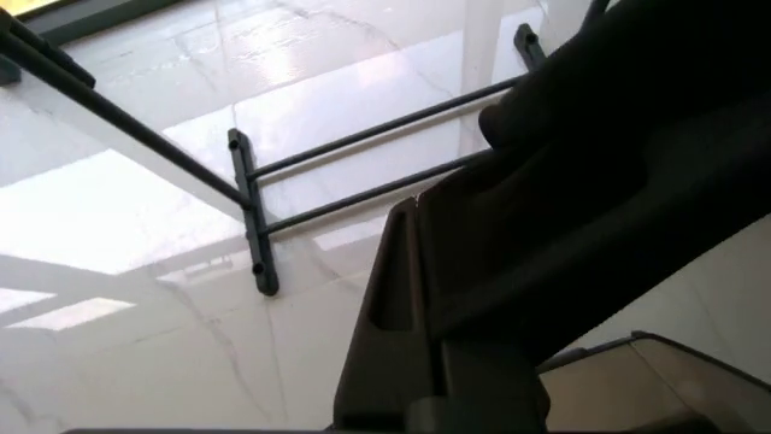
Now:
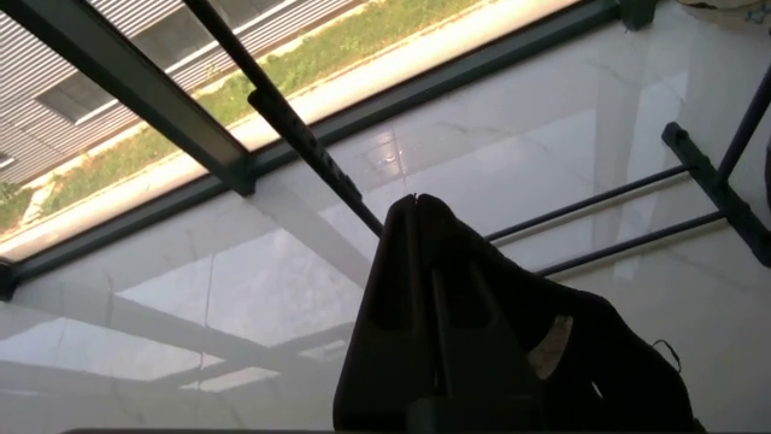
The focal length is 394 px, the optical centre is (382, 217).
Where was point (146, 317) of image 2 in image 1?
out of view
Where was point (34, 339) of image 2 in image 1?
out of view
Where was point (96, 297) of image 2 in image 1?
out of view
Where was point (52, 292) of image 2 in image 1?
out of view
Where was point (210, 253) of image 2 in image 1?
out of view
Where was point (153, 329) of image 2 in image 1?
out of view
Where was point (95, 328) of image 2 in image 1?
out of view
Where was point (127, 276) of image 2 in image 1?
out of view
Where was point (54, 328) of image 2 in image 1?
out of view
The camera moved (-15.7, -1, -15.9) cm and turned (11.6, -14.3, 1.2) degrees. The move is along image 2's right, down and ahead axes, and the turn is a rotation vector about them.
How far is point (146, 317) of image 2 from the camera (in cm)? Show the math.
In image 1: out of view, so can't triangulate
Depth ≈ 105.4 cm
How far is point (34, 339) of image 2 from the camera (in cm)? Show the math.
In image 1: out of view, so can't triangulate
Depth ≈ 118.1 cm
